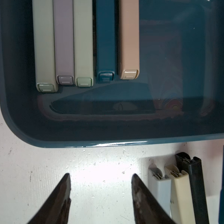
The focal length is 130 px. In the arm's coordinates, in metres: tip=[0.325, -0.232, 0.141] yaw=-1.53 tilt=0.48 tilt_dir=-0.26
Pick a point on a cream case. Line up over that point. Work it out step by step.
Cream case: at (180, 189)
Going straight down, the gripper lands at: (88, 140)
Gap right in the image ≈ 0.151 m
Gap up in the image ≈ -0.076 m
Image right, in the arm's axes = (cos(yaw), sin(yaw)) = (cos(-1.53), sin(-1.53)) = (0.041, -0.999)
Image up, in the arm's axes = (-sin(yaw), cos(yaw)) = (0.999, 0.041)
Move = gap right × image right + gap up × image up = 0.151 × (0.041, -0.999) + (-0.076) × (0.999, 0.041) = (-0.070, -0.154) m
New position = tip + move = (0.325, -0.232) + (-0.070, -0.154) = (0.255, -0.386) m
Distance to move = √((-0.070)² + (-0.154)²) = 0.169 m
Lined up already (within 0.02 m)? 0.169 ≥ 0.02, so no
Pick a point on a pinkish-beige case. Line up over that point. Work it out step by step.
Pinkish-beige case: at (129, 38)
Going straight down, the gripper lands at: (88, 140)
Gap right in the image ≈ 0.060 m
Gap up in the image ≈ 0.150 m
Image right, in the arm's axes = (cos(yaw), sin(yaw)) = (cos(-1.53), sin(-1.53)) = (0.041, -0.999)
Image up, in the arm's axes = (-sin(yaw), cos(yaw)) = (0.999, 0.041)
Move = gap right × image right + gap up × image up = 0.060 × (0.041, -0.999) + 0.150 × (0.999, 0.041) = (0.152, -0.054) m
New position = tip + move = (0.325, -0.232) + (0.152, -0.054) = (0.477, -0.286) m
Distance to move = √(0.152² + (-0.054)²) = 0.161 m
Lined up already (within 0.02 m)? 0.161 ≥ 0.02, so no
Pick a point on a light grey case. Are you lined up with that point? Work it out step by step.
Light grey case: at (159, 186)
Going straight down, the gripper lands at: (88, 140)
Gap right in the image ≈ 0.112 m
Gap up in the image ≈ -0.066 m
Image right, in the arm's axes = (cos(yaw), sin(yaw)) = (cos(-1.53), sin(-1.53)) = (0.041, -0.999)
Image up, in the arm's axes = (-sin(yaw), cos(yaw)) = (0.999, 0.041)
Move = gap right × image right + gap up × image up = 0.112 × (0.041, -0.999) + (-0.066) × (0.999, 0.041) = (-0.061, -0.115) m
New position = tip + move = (0.325, -0.232) + (-0.061, -0.115) = (0.264, -0.347) m
Distance to move = √((-0.061)² + (-0.115)²) = 0.130 m
Lined up (within 0.02 m)? 0.130 ≥ 0.02, so no
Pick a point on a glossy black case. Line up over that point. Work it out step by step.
Glossy black case: at (195, 184)
Going straight down, the gripper lands at: (88, 140)
Gap right in the image ≈ 0.180 m
Gap up in the image ≈ -0.069 m
Image right, in the arm's axes = (cos(yaw), sin(yaw)) = (cos(-1.53), sin(-1.53)) = (0.041, -0.999)
Image up, in the arm's axes = (-sin(yaw), cos(yaw)) = (0.999, 0.041)
Move = gap right × image right + gap up × image up = 0.180 × (0.041, -0.999) + (-0.069) × (0.999, 0.041) = (-0.062, -0.183) m
New position = tip + move = (0.325, -0.232) + (-0.062, -0.183) = (0.263, -0.415) m
Distance to move = √((-0.062)² + (-0.183)²) = 0.193 m
Lined up already (within 0.02 m)? 0.193 ≥ 0.02, so no
